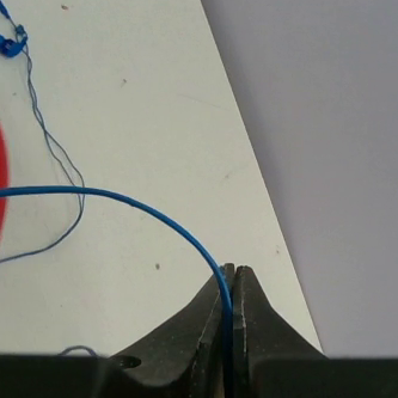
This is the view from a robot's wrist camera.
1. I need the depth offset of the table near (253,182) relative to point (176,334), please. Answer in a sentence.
The camera's distance to the table near (253,182) is greater than its distance to point (176,334) by 56.0cm.
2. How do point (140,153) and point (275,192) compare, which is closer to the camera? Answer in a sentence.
Out of point (140,153) and point (275,192), closest to the camera is point (140,153).
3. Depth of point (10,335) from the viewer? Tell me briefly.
The estimated depth of point (10,335) from the camera is 41.3cm.
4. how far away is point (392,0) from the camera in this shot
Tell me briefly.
The distance from the camera to point (392,0) is 47.4cm.
